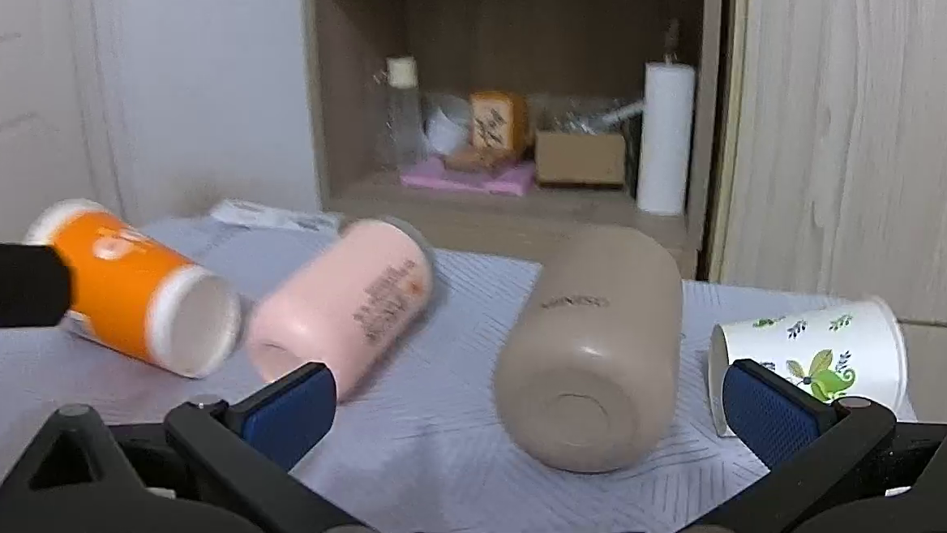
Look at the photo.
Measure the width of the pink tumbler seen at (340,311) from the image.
Approx. 61 mm.

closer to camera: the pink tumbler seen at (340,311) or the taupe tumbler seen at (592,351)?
The taupe tumbler.

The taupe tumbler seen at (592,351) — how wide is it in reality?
Approx. 69 mm.

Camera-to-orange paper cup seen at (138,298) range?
Approx. 262 mm.

